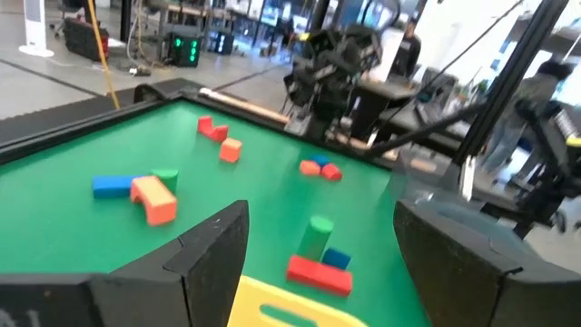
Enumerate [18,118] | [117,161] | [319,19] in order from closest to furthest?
[117,161] → [319,19] → [18,118]

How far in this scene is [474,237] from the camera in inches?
2.93

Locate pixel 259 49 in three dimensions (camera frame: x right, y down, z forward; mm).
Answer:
(-631, -2184, 5480)

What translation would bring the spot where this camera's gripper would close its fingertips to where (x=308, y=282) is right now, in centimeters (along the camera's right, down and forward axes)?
(0.8, 11.6, 23.0)

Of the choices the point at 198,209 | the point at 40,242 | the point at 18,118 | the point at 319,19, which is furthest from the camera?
the point at 18,118

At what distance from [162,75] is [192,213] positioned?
13.643 feet

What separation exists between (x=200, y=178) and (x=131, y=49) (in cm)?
501.3

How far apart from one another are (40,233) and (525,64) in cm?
87.1

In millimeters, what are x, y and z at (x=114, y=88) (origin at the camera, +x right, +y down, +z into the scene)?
(-1915, -837, 3134)

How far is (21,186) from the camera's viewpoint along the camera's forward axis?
0.345 m

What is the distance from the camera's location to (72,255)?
28.5cm

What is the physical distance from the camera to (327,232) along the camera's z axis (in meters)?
0.344

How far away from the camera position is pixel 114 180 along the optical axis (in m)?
0.385

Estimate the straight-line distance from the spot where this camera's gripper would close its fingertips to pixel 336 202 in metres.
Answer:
0.430

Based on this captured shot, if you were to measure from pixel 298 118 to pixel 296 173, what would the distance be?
0.308m

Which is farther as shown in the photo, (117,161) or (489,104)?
(489,104)

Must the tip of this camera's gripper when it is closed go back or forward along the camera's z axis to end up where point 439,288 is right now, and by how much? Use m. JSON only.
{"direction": "back", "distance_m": 0.031}

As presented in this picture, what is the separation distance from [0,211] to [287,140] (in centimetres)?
53.1

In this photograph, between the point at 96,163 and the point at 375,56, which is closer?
the point at 96,163

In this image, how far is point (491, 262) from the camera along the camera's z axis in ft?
0.203

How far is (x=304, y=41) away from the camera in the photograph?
560 mm

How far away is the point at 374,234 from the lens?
0.472 m

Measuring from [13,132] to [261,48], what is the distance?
426.9 cm

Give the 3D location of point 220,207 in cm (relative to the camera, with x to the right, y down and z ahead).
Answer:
(-10.5, 5.9, 42.3)

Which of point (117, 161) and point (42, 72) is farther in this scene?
point (42, 72)

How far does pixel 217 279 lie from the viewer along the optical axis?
7.5cm

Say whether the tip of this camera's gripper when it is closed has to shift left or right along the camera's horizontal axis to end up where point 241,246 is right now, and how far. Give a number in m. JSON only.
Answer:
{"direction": "left", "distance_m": 0.026}
